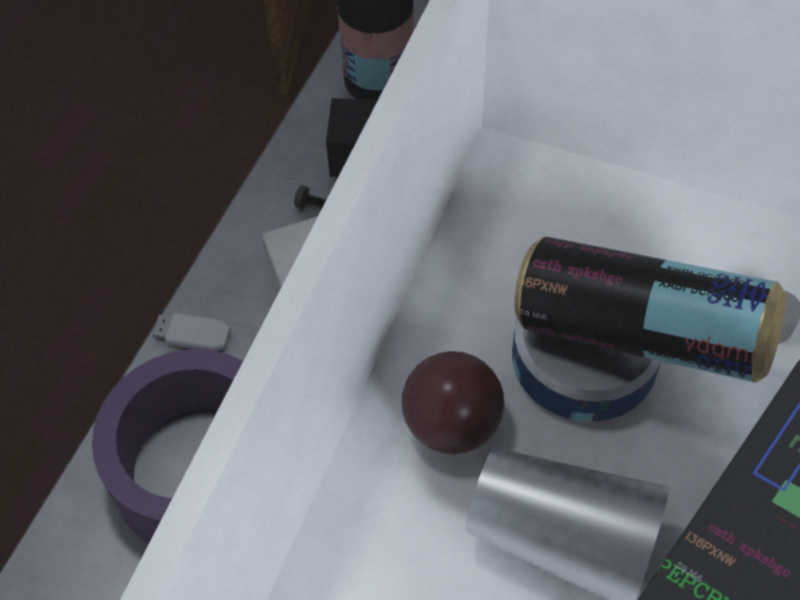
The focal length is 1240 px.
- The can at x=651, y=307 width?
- 5.2 cm wide.
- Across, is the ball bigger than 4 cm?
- yes
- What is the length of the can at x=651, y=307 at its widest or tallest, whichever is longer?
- 13.7 cm end to end.
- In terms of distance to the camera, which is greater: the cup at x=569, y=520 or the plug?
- The plug, by depth.
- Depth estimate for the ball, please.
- The ball sits about 65.7 cm away.
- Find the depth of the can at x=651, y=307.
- 63.4 cm, roughly.
